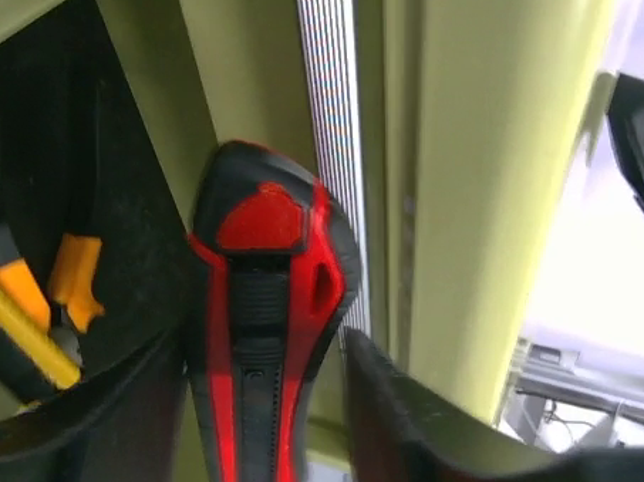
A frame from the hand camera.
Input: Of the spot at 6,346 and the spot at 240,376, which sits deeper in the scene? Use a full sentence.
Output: Between the spot at 6,346 and the spot at 240,376, the greater distance from the camera belongs to the spot at 6,346.
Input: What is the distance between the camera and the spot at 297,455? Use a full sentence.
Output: In camera coordinates, the spot at 297,455 has a depth of 0.152 m.
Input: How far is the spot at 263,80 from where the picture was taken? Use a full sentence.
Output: Measured from the camera, the spot at 263,80 is 0.150 m away.
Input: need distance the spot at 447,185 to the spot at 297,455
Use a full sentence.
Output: The 3D distance between the spot at 447,185 and the spot at 297,455 comes to 0.083 m.
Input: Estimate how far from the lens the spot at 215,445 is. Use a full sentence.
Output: The spot at 215,445 appears at a camera distance of 0.148 m.
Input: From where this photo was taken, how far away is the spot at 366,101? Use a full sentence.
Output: From the lens, the spot at 366,101 is about 0.131 m away.
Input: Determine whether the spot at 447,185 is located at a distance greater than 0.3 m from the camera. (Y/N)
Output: N
